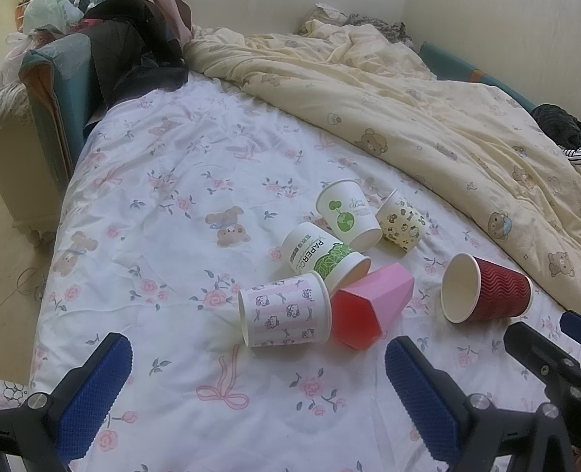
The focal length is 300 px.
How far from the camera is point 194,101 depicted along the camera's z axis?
62.6 cm

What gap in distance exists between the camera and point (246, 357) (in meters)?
0.26

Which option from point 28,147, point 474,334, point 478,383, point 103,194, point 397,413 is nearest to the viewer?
point 397,413

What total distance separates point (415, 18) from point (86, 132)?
1766 millimetres

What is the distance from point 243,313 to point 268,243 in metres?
0.14

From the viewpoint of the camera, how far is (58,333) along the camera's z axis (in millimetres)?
209

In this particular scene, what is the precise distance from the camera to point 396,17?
1.35 metres

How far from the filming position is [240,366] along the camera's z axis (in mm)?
255

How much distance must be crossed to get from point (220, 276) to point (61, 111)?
0.39 meters

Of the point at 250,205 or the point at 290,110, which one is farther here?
the point at 290,110

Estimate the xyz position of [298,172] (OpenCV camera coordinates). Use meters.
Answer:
(0.015, -0.107, 0.498)

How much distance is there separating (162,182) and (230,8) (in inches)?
52.07

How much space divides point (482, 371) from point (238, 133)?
1.826 feet

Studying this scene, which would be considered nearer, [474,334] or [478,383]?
[478,383]

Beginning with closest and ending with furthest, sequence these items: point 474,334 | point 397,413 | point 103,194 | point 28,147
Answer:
point 397,413, point 474,334, point 103,194, point 28,147

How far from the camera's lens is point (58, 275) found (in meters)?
0.25

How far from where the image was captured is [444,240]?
43.5 cm

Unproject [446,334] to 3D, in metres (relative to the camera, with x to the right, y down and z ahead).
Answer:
(0.199, 0.119, 0.325)

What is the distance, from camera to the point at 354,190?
38.8 centimetres

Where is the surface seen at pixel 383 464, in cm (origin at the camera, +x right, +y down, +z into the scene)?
(9.2, 20.4, 20.4)

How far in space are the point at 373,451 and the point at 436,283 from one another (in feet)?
0.81

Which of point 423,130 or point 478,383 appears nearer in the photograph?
point 478,383

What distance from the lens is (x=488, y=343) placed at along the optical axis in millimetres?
314
